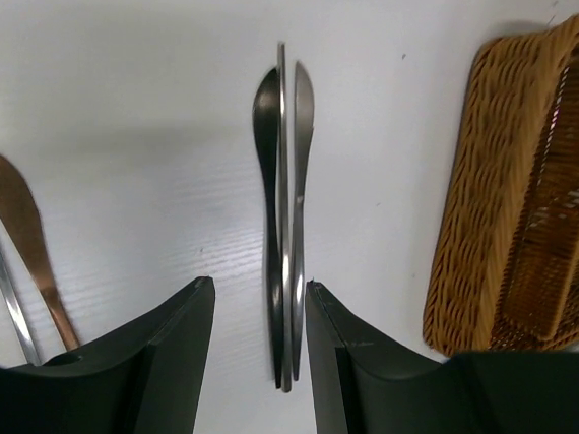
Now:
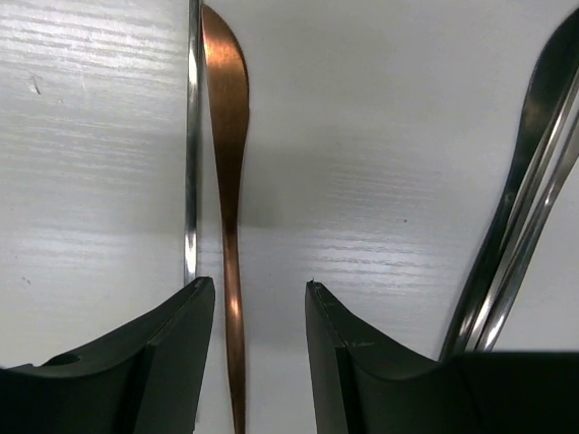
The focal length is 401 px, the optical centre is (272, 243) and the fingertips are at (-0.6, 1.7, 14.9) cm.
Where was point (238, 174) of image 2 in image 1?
[44, 255]
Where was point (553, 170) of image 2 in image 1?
[292, 177]
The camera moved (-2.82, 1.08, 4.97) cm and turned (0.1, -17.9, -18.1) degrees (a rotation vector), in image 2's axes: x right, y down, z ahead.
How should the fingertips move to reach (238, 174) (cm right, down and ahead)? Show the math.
In image 1: (44, 255)
Lens distortion: small
With the camera's turn undone = (44, 255) rotated by (-0.1, 17.9, 18.1) degrees = (193, 209)
Shift in x = 193 - 238 = -45 px
Pixels from centre = 193 - 272 = -79 px
Depth = (focal length * move right - pixels from centre * move ahead) / shift = (401 * (-2.82) - (-79) * 4.97) / (-45) = (-1130.82 - (-392.63)) / (-45) = -738.19 / (-45) = 16.4 cm
Right of the camera = (x - centre x) * depth / focal length = (238 - 272) * 16.4 / 401 = -1.4 cm
Down from the camera = (y - centre y) * depth / focal length = (174 - 243) * 16.4 / 401 = -2.8 cm
Offset = (right, down, depth) - fingertips = (-1.4, -2.8, 16.4) - (-0.6, 1.7, 14.9) = (-0.8, -4.5, 1.5) cm
If I closed now, would that point be between the fingertips? no
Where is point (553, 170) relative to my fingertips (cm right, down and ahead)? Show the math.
In image 1: (292, 177)
Lens distortion: small
With the camera's turn undone = (292, 177) rotated by (-0.1, 17.9, 18.1) degrees = (443, 204)
Shift in x = 443 - 553 = -110 px
Pixels from centre = 443 - 272 = 171 px
Depth = (focal length * move right - pixels from centre * move ahead) / shift = (401 * (-2.82) - 171 * 4.97) / (-110) = (-1130.82 - 849.87) / (-110) = -1980.69 / (-110) = 18.0 cm
Right of the camera ~ 12.8 cm
Down from the camera ~ -3.3 cm
Offset = (right, down, depth) - fingertips = (12.8, -3.3, 18.0) - (-0.6, 1.7, 14.9) = (13.4, -5.0, 3.1) cm
If I closed now, would that point be between the fingertips? no
